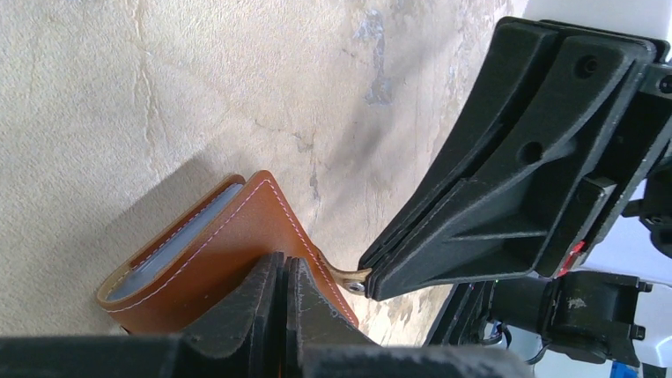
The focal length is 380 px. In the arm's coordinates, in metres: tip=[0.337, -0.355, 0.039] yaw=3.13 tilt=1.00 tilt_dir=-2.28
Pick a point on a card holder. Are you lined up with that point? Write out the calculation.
Card holder: pixel (190, 266)
Spot straight below the gripper: (234, 247)
Offset right in the picture: about -0.038 m
Offset up in the picture: about 0.007 m (as if seen from straight overhead; perspective puts the point's pixel below the landing spot)
Picture right, in the arm's axes = (cos(yaw), sin(yaw)) = (cos(3.13), sin(3.13)) = (-1.000, 0.012)
Picture up, in the arm's axes = (-sin(yaw), cos(yaw)) = (-0.012, -1.000)
Move = offset right * picture right + offset up * picture up = -0.038 * (-1.000, 0.012) + 0.007 * (-0.012, -1.000) = (0.038, -0.007) m
Goal = tip + move = (0.337, -0.355) + (0.038, -0.007) = (0.375, -0.362) m
Length of the move = sqrt(0.038^2 + (-0.007)^2) = 0.039 m
Lined up (within 0.02 m)? 0.039 >= 0.02, so no
